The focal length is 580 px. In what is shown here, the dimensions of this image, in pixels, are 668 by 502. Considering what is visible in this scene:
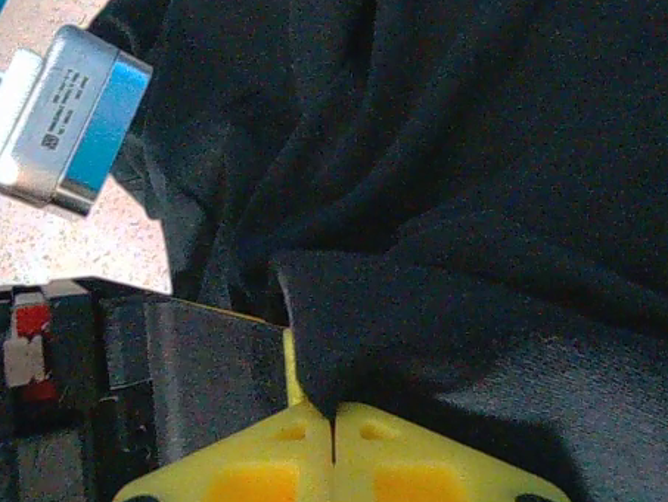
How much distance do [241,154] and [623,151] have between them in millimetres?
146

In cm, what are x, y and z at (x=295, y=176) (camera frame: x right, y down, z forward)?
(-1.5, -2.9, 21.9)

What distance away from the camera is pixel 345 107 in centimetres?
21.7

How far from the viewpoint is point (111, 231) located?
0.338 metres

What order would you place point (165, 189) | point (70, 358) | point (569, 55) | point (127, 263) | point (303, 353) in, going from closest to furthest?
point (303, 353) → point (70, 358) → point (569, 55) → point (165, 189) → point (127, 263)

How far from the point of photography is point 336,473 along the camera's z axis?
2.76 inches

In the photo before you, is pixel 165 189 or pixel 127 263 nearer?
pixel 165 189

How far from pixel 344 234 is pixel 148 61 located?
0.181 metres

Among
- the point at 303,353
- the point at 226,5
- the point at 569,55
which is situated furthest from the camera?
the point at 226,5

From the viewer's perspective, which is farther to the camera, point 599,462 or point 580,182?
point 580,182

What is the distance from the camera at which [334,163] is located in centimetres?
20.9

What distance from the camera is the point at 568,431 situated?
4.60 inches

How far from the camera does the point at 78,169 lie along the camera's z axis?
0.136m

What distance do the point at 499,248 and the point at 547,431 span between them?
0.180ft

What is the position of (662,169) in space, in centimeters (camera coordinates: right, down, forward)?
(9.4, -2.3, 16.3)

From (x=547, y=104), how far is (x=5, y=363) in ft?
0.567

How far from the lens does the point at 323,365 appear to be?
0.099 metres

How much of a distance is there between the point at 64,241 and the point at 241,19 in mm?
182

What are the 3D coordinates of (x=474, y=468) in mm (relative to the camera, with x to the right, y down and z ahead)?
(17, 26, 71)

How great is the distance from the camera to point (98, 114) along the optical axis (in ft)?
0.451

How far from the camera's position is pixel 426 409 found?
10.9cm

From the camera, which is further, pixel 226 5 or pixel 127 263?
pixel 127 263

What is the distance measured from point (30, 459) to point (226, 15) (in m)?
0.234
